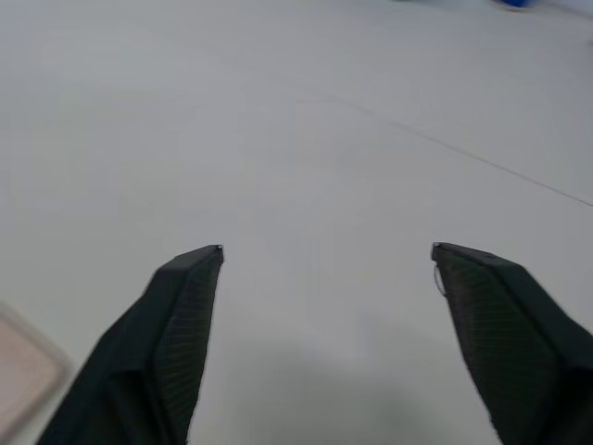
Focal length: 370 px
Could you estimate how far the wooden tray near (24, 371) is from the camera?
approx. 13.6 centimeters
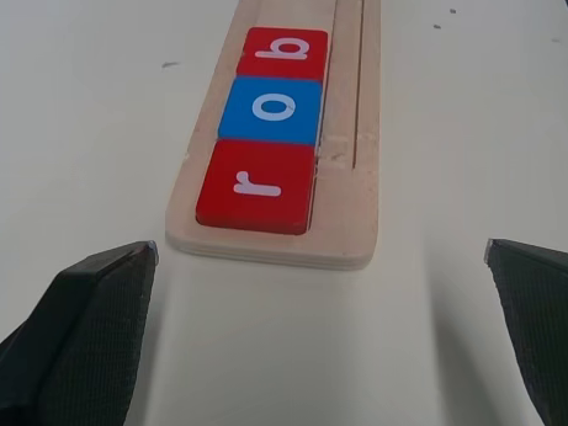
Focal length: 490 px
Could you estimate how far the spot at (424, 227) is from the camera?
approx. 13.6 centimeters
